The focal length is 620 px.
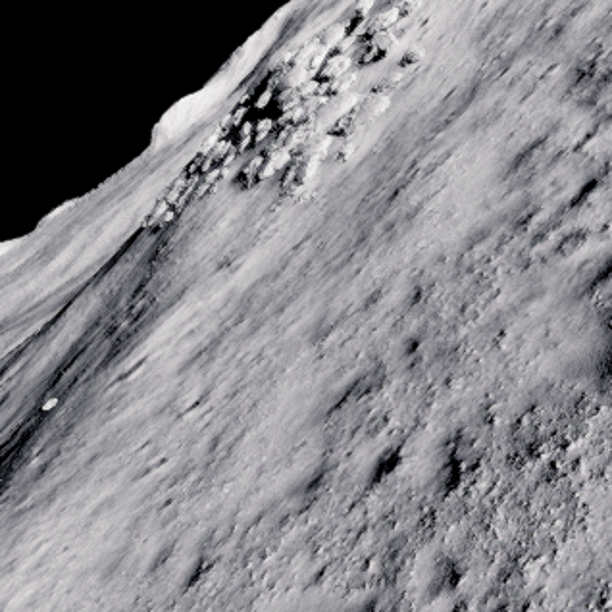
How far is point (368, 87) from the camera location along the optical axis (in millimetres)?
20065

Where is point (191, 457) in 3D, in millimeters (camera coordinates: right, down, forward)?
(-2227, 2910, 11435)

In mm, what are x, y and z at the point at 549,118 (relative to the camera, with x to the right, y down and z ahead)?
(4573, -3528, 12625)

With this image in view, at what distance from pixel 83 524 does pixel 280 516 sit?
17.0 feet

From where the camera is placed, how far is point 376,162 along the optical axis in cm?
1658

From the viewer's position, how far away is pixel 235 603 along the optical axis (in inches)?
309

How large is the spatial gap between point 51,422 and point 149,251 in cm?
1088

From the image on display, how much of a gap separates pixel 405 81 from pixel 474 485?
14369 millimetres

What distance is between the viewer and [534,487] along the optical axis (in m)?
6.71

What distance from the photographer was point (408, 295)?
11.1 meters

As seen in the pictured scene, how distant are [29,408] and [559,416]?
1982cm

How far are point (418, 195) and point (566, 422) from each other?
7467mm

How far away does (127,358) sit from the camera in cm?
1730

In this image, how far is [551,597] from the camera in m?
5.70

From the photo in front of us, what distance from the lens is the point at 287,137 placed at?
826 inches

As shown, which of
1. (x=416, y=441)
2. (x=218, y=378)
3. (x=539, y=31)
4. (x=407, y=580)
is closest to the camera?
(x=407, y=580)

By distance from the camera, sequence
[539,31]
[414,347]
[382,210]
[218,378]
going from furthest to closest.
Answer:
[539,31], [382,210], [218,378], [414,347]

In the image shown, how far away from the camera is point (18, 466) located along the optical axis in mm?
16312

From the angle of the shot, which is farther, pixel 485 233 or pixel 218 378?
pixel 218 378

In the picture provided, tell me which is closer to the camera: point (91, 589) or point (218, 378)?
point (91, 589)

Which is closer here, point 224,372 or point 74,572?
point 74,572

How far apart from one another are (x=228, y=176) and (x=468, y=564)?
2006 centimetres

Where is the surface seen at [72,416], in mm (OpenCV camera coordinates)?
(-6558, 3100, 16424)
